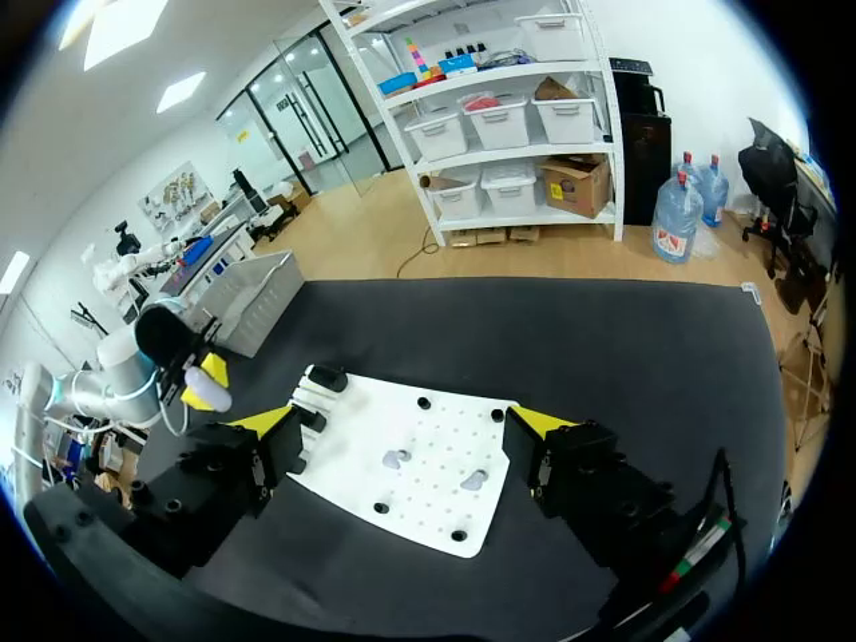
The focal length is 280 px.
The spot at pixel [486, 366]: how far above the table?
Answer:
It's 0cm up.
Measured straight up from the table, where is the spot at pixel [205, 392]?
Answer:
Its height is 16cm.
